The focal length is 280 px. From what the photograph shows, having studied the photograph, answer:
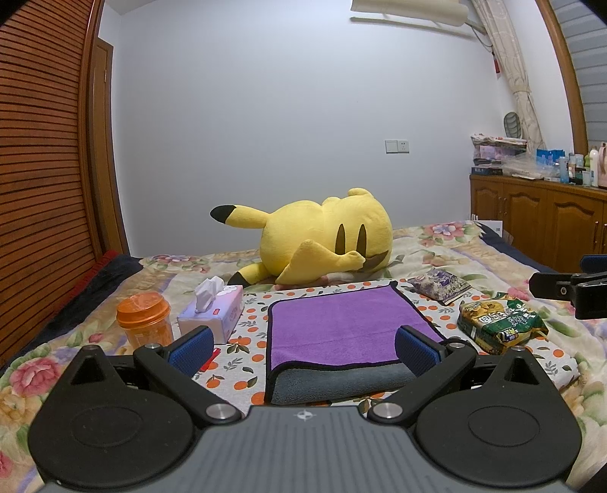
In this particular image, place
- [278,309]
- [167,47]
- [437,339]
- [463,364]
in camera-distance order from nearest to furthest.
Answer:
1. [463,364]
2. [437,339]
3. [278,309]
4. [167,47]

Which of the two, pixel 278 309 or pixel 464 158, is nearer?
pixel 278 309

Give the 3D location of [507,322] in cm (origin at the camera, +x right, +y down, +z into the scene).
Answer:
(32.8, 9.7, 37.1)

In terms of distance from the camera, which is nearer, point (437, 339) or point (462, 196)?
point (437, 339)

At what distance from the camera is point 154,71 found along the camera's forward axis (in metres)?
1.45

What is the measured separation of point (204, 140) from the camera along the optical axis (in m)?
1.65

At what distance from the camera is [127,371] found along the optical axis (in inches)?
3.25

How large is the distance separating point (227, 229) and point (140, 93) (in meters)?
1.23

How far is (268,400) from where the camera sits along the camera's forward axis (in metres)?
0.32

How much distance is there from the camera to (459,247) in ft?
3.09

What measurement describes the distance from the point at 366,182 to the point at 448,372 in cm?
184.3

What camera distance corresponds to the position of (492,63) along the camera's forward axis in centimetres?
146.2

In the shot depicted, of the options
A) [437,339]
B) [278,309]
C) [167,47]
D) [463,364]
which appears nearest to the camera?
[463,364]

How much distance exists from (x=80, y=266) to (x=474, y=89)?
101.42 inches

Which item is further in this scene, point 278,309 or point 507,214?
point 507,214

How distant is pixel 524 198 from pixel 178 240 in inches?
88.43

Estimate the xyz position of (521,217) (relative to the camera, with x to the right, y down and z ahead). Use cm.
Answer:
(126.8, -26.9, 129.4)

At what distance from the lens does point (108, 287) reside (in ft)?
2.32

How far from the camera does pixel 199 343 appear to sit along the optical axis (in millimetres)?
123

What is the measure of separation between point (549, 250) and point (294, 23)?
2.13 metres

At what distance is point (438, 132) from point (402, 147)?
323 millimetres

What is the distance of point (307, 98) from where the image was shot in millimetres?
1612

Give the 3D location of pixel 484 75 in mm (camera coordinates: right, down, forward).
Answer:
(1400, -1475, 1517)
